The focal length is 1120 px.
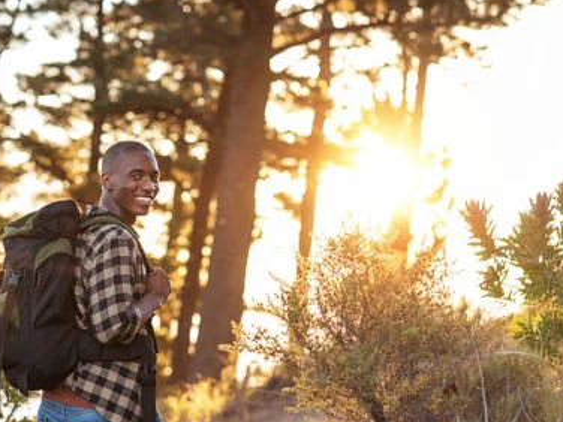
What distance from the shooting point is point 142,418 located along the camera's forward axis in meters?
4.20

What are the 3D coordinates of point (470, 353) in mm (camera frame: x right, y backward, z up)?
(1093, -6513, -826)

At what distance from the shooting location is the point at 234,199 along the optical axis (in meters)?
18.1

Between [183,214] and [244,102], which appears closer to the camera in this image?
[244,102]

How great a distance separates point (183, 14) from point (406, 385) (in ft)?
42.7

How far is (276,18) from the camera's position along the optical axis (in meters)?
18.3

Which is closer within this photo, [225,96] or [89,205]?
[89,205]

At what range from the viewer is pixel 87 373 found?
417cm

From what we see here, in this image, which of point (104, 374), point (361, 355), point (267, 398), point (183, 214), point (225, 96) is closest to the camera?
point (104, 374)

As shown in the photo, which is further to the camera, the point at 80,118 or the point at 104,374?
the point at 80,118

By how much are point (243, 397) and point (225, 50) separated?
6.44 metres

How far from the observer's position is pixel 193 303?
77.6ft

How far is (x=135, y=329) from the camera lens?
4130mm

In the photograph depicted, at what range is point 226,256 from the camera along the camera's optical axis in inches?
711

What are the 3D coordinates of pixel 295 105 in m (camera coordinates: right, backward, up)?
(0.28, -22.51, 2.11)

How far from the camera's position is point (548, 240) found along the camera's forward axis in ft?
21.2

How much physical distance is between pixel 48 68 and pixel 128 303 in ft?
59.7

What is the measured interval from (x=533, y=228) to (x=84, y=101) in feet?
53.7

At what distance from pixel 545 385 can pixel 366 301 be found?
1.07 meters

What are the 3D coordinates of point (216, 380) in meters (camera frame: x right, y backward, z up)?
(-1.00, -17.07, -2.60)

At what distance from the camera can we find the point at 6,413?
8843 millimetres

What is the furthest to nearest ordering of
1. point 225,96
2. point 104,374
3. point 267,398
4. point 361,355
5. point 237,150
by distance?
point 225,96 → point 237,150 → point 267,398 → point 361,355 → point 104,374

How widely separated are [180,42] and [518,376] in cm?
1219
